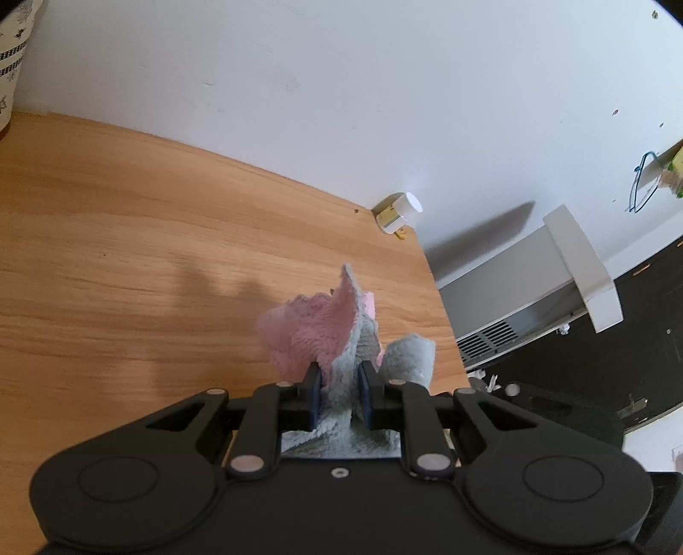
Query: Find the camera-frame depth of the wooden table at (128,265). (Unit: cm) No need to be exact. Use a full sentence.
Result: The z-distance from the camera to the wooden table at (128,265) is 21 cm.
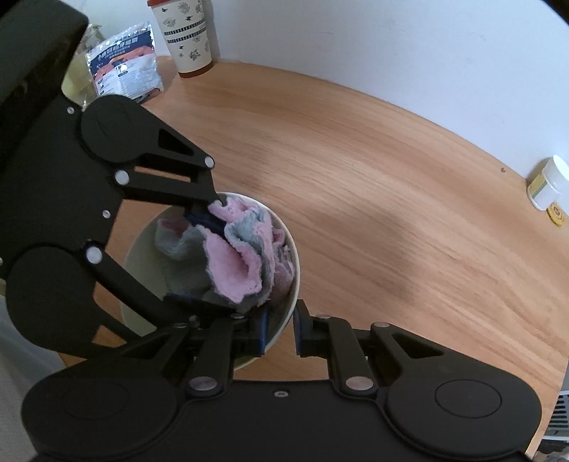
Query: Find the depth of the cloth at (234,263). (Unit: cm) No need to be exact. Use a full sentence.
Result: The z-distance from the camera to the cloth at (234,263) is 12 cm.
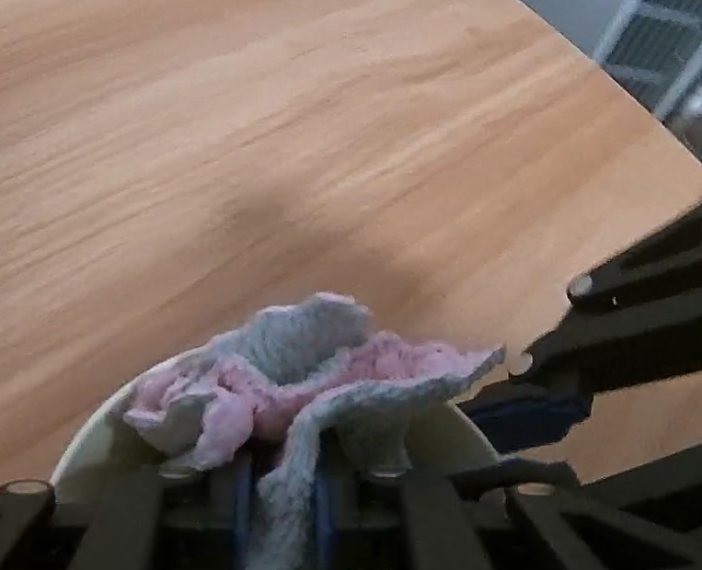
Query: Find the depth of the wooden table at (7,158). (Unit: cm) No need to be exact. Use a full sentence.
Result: The z-distance from the camera to the wooden table at (7,158) is 25 cm.
